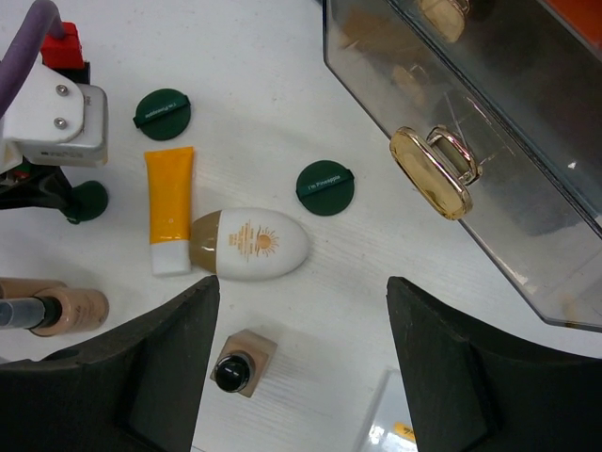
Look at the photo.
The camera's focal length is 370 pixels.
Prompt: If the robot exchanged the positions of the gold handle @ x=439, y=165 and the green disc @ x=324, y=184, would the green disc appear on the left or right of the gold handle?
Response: Right

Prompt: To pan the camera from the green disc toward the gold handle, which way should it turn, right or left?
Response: Right

